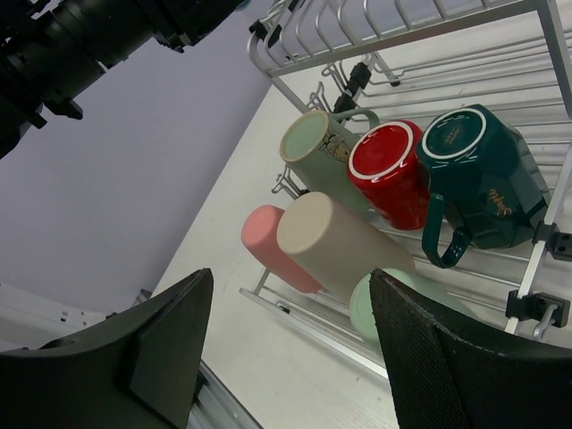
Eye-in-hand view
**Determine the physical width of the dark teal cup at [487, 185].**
0.078 m

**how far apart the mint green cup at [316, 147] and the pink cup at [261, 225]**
0.102 m

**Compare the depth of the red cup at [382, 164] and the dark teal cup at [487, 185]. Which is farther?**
The red cup

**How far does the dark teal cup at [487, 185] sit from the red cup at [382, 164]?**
0.101 m

